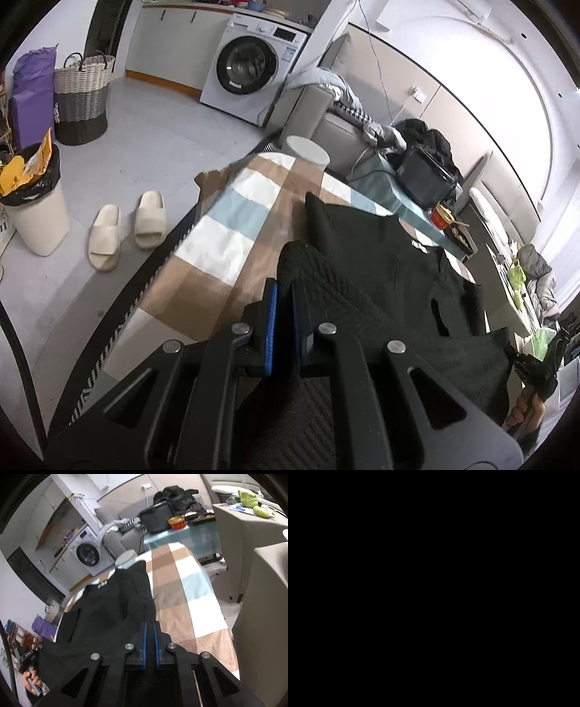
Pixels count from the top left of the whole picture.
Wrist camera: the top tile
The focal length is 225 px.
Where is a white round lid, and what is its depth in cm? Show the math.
Position in the image: (308, 150)
Opposite edges: (286, 139), (330, 161)
Size in pixels = sqrt((330 - 286)^2 + (161 - 139)^2) = 49 px
Actual size: about 34.3 cm
Distance = focal length * actual size / size in pixels = 225 * 34.3 / 49 = 157.5 cm
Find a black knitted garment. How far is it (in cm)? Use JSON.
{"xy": [380, 253], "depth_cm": 37.0}
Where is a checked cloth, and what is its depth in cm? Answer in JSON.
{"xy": [224, 231], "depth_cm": 27.3}
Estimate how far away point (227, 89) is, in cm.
176.2
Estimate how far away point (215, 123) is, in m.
1.75
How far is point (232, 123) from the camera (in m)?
1.88
